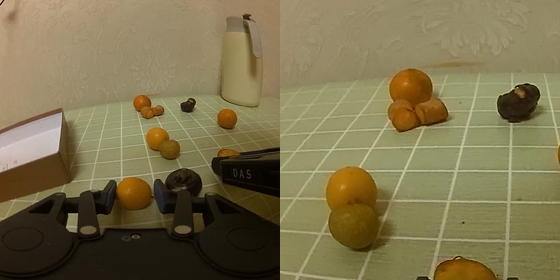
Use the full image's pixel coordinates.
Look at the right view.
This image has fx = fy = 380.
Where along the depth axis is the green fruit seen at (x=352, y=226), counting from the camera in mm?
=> 193 millimeters
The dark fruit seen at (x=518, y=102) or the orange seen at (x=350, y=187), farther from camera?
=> the dark fruit
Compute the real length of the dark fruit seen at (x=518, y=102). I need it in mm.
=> 41 millimeters
